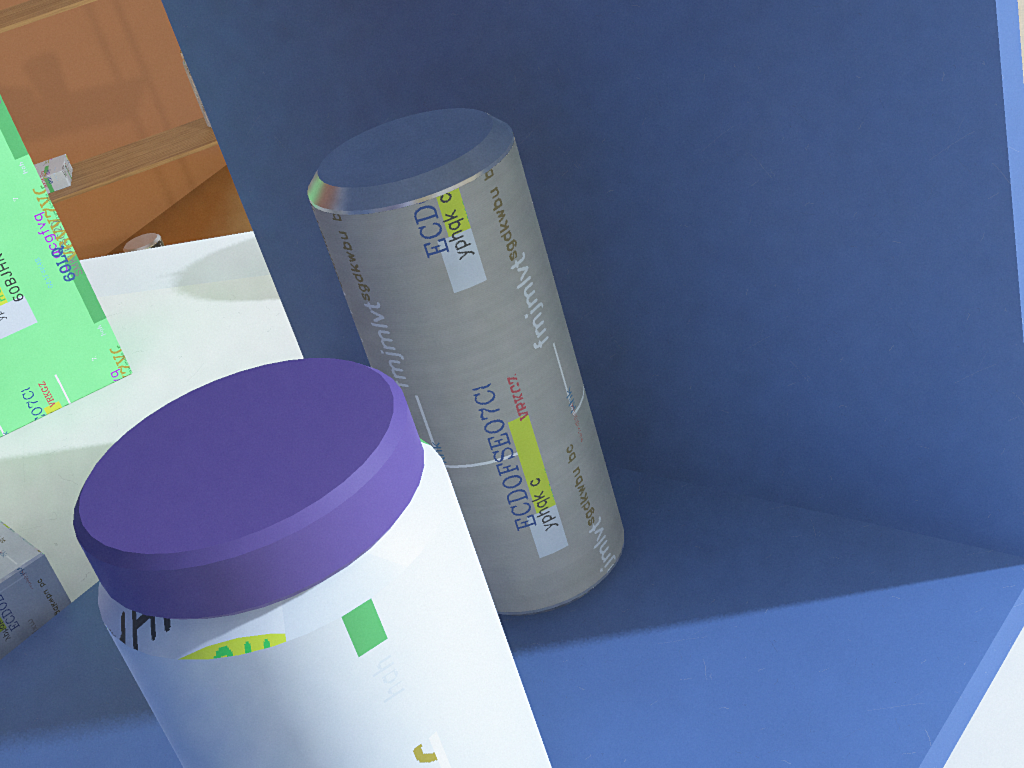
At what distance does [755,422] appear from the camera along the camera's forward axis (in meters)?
0.378

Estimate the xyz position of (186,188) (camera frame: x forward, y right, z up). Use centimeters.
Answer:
(367.6, -89.1, 53.5)

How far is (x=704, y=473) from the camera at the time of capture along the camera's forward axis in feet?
1.324

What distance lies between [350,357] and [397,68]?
131 mm

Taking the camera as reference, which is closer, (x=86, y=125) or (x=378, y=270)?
(x=378, y=270)

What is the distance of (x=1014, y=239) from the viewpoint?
0.297m

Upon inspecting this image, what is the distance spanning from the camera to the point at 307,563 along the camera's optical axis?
230 mm

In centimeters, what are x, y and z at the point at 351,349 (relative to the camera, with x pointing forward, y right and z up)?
(48.3, -5.8, 1.2)

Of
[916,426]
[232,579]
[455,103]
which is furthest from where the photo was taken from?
[455,103]

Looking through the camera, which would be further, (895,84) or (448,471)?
(448,471)

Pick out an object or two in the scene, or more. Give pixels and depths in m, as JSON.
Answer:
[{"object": "jar", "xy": [301, 580], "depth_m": 0.231}]

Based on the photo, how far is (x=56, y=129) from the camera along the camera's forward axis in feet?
10.791

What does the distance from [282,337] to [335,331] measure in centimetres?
12.3

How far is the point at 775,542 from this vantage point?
376 millimetres

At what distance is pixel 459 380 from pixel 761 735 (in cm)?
11.2

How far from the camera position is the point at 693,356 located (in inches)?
14.91

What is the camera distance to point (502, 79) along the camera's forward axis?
1.196ft

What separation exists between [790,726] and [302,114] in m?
0.239
